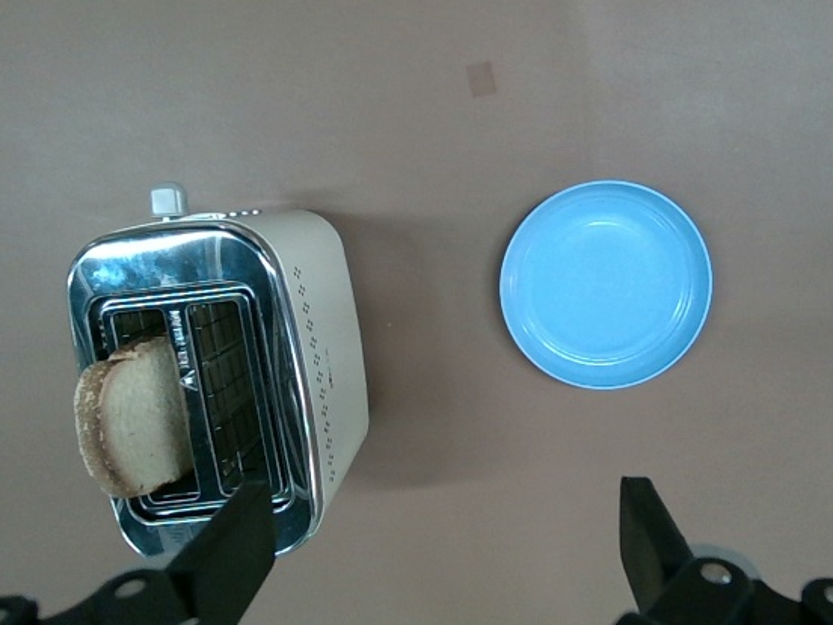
**Of left or right, which half of the picture contains the toaster?**
left

**To drop the toaster out of the shot soonest, which way should the camera pan, left or right?**
right

